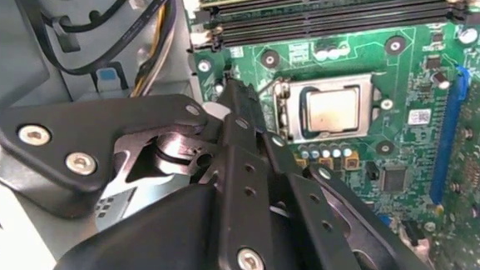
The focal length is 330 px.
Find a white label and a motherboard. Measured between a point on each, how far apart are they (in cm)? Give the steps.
White label: pixel (418, 117), depth ≈ 21.9 cm
Motherboard: pixel (360, 64), depth ≈ 20.8 cm
Gap across the image ≈ 5.5 cm
Depth gap = 21.9 - 20.8 = 1.1 cm
Total distance = √(gap across the image² + depth gap²) = √(5.5² + 1.1²) = 5.6 cm
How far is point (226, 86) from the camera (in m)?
0.158
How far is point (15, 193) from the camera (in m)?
0.068
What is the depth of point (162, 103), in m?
0.110
